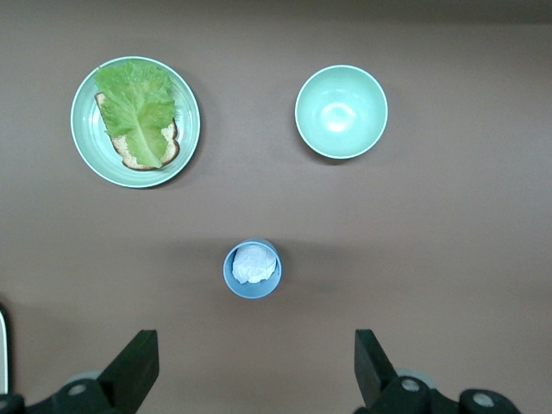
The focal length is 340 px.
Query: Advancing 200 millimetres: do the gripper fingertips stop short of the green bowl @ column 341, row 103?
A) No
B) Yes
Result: B) Yes
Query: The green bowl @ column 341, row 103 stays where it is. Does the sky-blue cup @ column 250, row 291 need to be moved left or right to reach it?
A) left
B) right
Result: B) right
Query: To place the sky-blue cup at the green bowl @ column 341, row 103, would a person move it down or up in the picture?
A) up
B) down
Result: A) up
